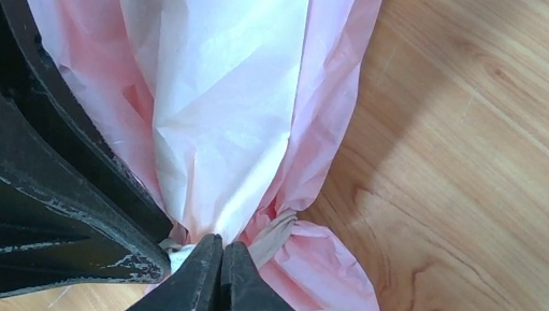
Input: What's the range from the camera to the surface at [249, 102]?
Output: Looks like 143 millimetres.
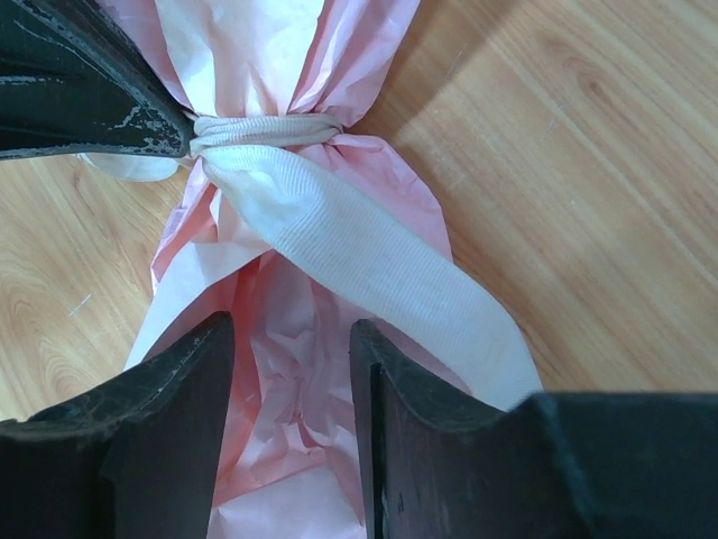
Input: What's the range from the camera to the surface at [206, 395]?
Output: Looks like 107 millimetres.
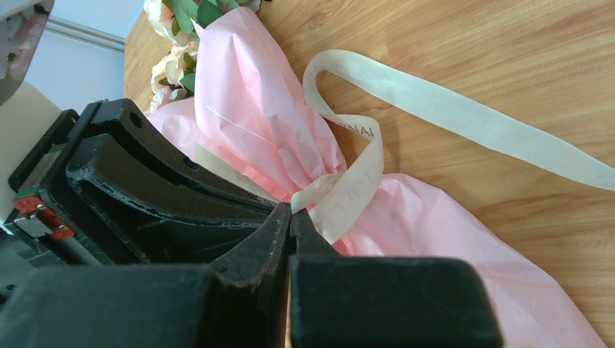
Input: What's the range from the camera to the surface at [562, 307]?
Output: Looks like 151 millimetres.
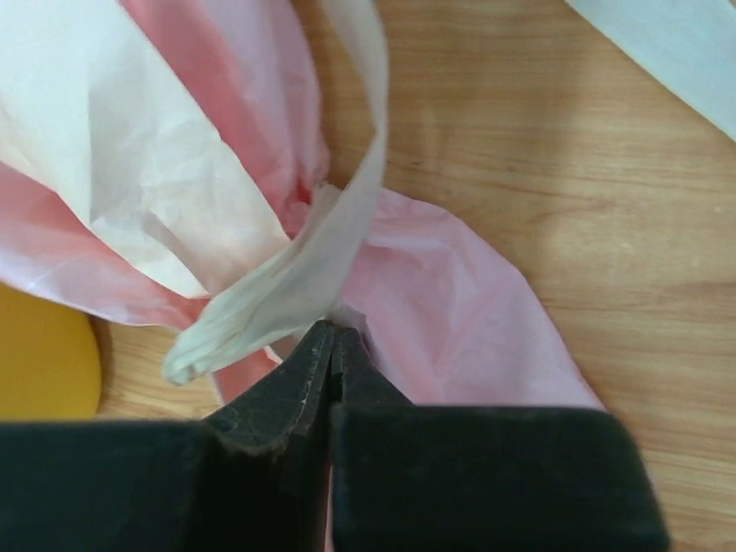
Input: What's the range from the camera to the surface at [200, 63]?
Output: Looks like 125 millimetres.
